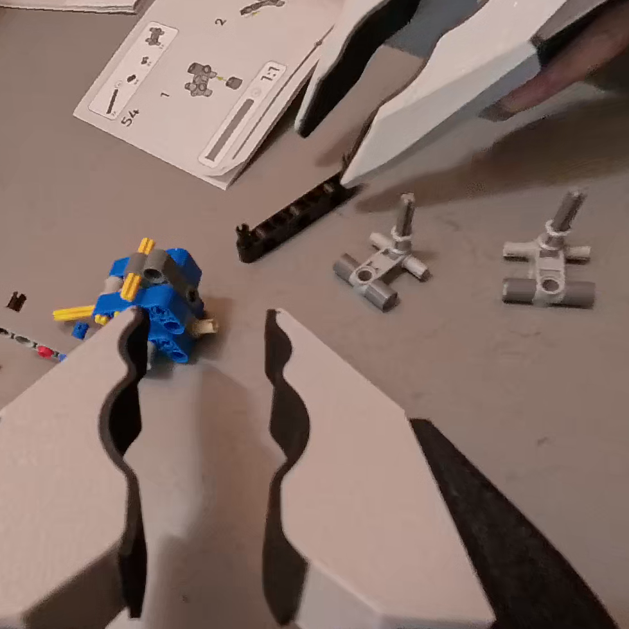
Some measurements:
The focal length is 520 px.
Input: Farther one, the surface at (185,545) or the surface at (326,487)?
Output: the surface at (185,545)
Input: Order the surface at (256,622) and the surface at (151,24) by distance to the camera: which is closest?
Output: the surface at (256,622)
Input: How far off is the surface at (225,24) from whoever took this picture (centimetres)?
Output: 25.7 centimeters
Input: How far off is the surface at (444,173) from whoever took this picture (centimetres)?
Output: 22.1 centimeters
